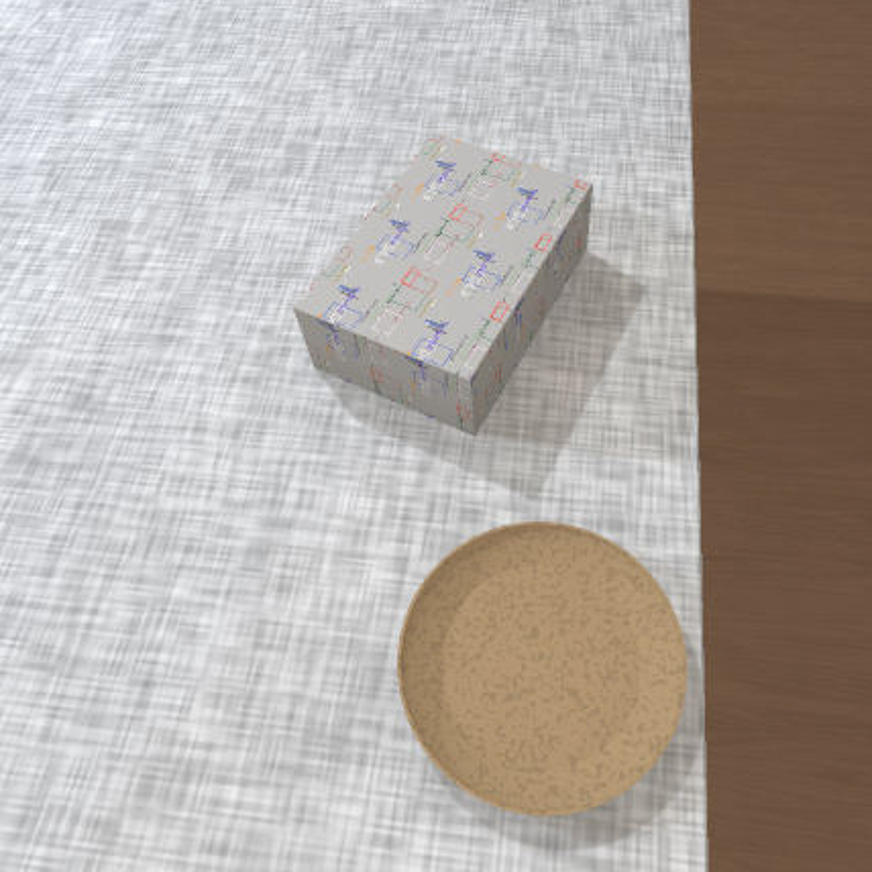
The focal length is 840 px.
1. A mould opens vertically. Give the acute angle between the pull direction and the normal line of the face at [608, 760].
Approx. 22 deg
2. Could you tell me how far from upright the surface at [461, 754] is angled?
Approx. 65 deg
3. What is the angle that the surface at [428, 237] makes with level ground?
Approx. 0 deg
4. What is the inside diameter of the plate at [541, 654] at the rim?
Approx. 17.0 centimeters
